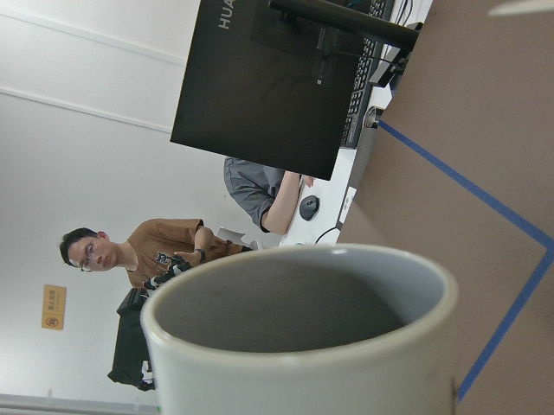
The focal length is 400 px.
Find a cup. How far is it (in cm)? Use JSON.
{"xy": [341, 328], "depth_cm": 14.9}
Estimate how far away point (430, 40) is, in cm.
60.0
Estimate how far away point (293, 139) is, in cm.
77.0
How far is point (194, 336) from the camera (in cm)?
12.9
